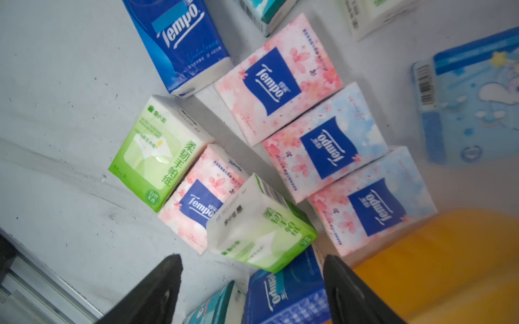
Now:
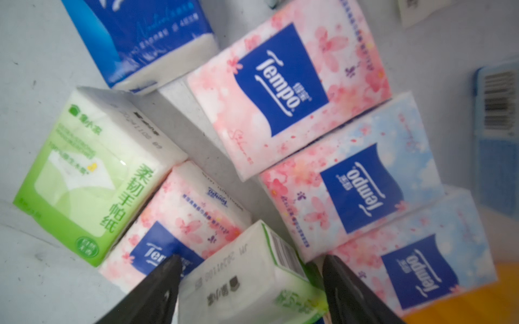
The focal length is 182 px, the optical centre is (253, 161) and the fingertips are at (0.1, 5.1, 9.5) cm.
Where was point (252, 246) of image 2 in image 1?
[249, 187]
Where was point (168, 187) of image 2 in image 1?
[204, 157]
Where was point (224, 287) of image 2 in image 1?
[233, 213]
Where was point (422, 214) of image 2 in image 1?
[374, 165]
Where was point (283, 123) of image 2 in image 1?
[274, 107]
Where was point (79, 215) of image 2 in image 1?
[149, 174]
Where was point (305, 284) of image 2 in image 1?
[288, 212]
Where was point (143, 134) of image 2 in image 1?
[189, 122]
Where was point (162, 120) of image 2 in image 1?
[197, 115]
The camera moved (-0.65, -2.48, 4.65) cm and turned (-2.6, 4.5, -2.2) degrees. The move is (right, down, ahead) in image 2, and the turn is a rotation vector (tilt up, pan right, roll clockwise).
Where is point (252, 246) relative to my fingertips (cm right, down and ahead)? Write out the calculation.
Same point in image 1: (249, 187)
Lens distortion: small
With the camera's turn undone = (249, 187) rotated by (2.6, -4.5, 2.2) degrees = (234, 178)
Shift in y = 178 - 246 = -68 px
Pixels from centre = 178 - 161 = 17 px
Depth = (focal length · move down - pixels from centre · move ahead) / shift = (182 · (-2.48) - 17 · 4.65) / (-68) = (-451.36 - 79.05) / (-68) = -530.41 / (-68) = 7.8 cm
Right of the camera ≈ 0.0 cm
Down from the camera ≈ 3.4 cm
Offset = (right, down, depth) - fingertips = (0.0, 3.4, 7.8) - (0.1, 5.1, 9.5) = (-0.1, -1.7, -1.7) cm
Between the fingers? no
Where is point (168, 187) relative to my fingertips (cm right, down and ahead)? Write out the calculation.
Same point in image 1: (204, 157)
Lens distortion: small
With the camera's turn undone = (204, 157) rotated by (2.6, -4.5, 2.2) degrees = (189, 146)
Shift in y = 146 - 187 = -41 px
Pixels from centre = 146 - 161 = -15 px
Depth = (focal length · move down - pixels from centre · move ahead) / shift = (182 · (-2.48) - (-15) · 4.65) / (-41) = (-451.36 - (-69.75)) / (-41) = -381.61 / (-41) = 9.3 cm
Right of the camera = (x - centre x) · depth / focal length = (168 - 253) · 9.3 / 182 = -4.3 cm
Down from the camera = (y - centre y) · depth / focal length = (187 - 161) · 9.3 / 182 = 1.3 cm
Offset = (right, down, depth) - fingertips = (-4.3, 1.3, 9.3) - (0.1, 5.1, 9.5) = (-4.4, -3.8, -0.2) cm
Between the fingers? no
